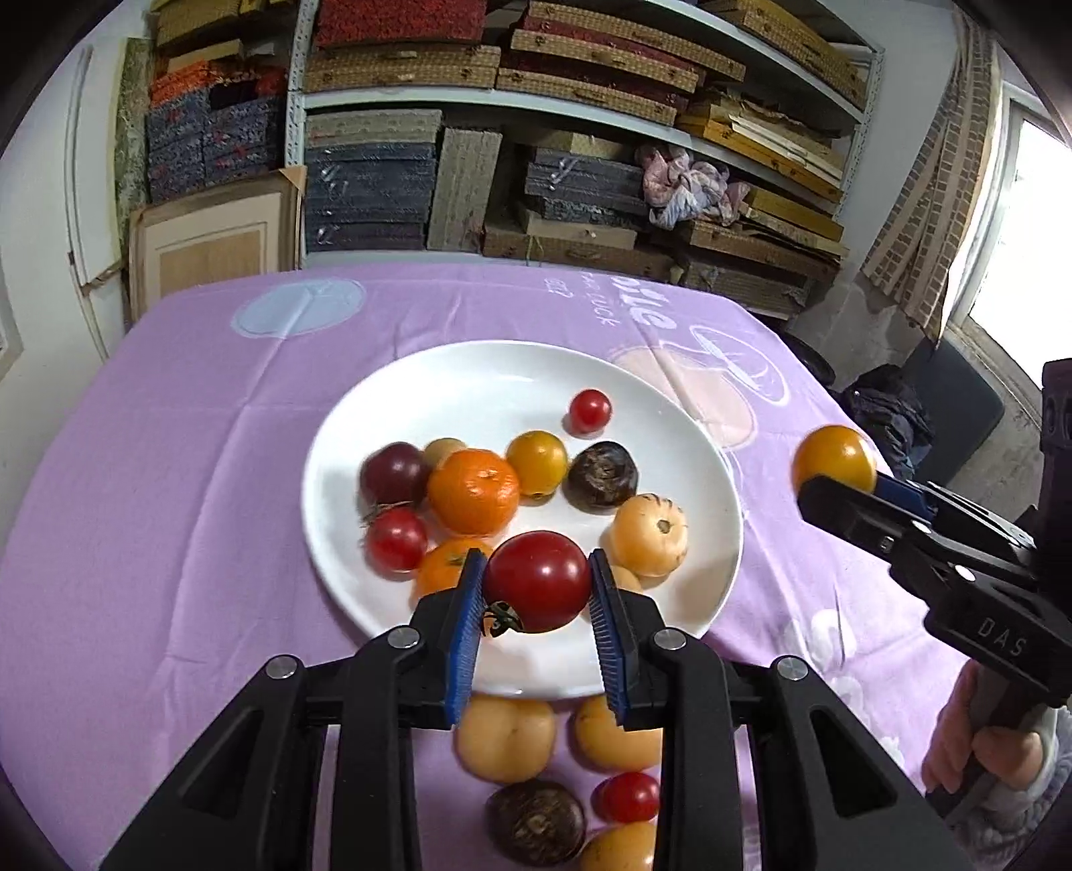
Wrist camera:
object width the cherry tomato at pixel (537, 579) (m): 0.029
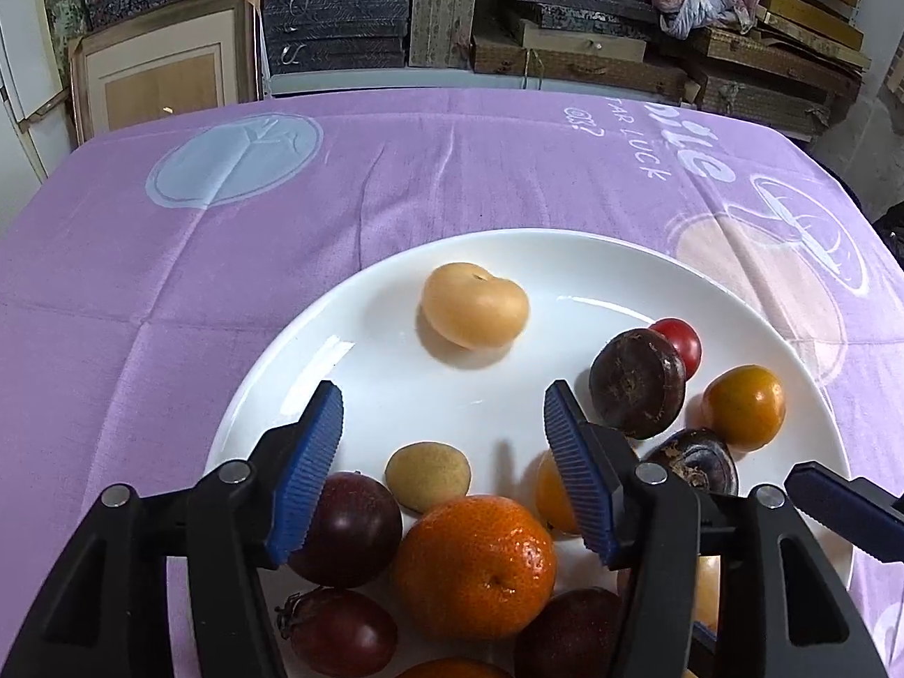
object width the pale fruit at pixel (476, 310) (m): 0.044
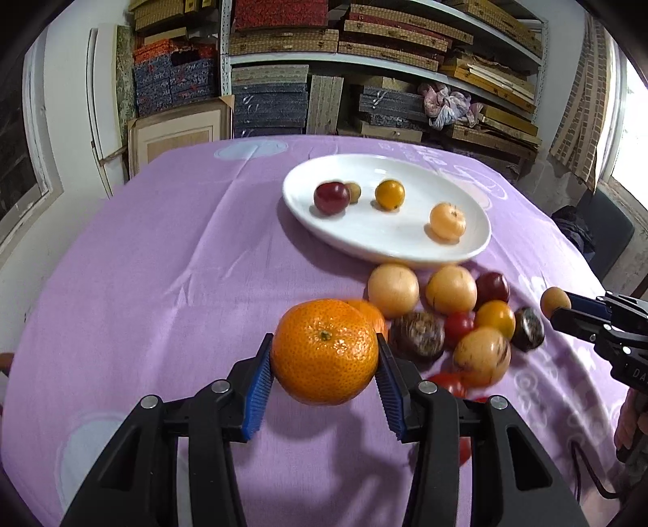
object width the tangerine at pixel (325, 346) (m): 0.045
